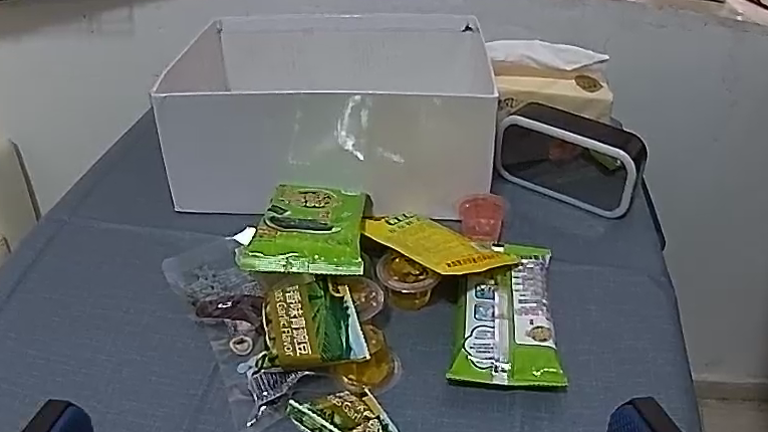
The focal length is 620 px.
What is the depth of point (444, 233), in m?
0.467
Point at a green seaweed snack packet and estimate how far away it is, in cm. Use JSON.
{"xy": [308, 228], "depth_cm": 43.4}
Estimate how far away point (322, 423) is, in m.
0.343
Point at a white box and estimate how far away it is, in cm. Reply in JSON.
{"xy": [381, 106], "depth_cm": 47.8}
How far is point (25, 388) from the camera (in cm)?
39.4
